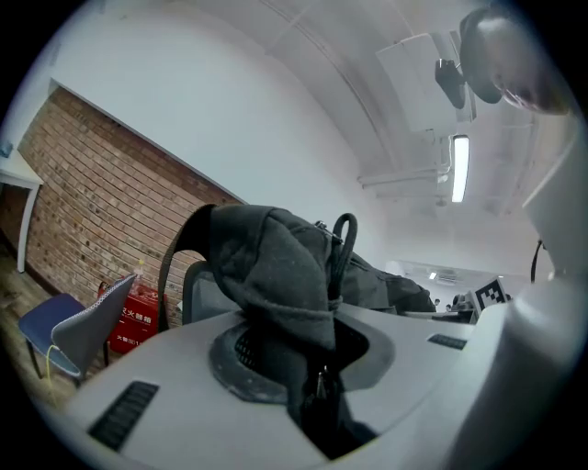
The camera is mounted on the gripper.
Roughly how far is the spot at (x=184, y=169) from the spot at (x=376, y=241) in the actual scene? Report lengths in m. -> About 3.08 metres
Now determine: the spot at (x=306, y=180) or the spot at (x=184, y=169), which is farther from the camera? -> The spot at (x=306, y=180)
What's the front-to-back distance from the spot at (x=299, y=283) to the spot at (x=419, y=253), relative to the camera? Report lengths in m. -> About 2.18 metres
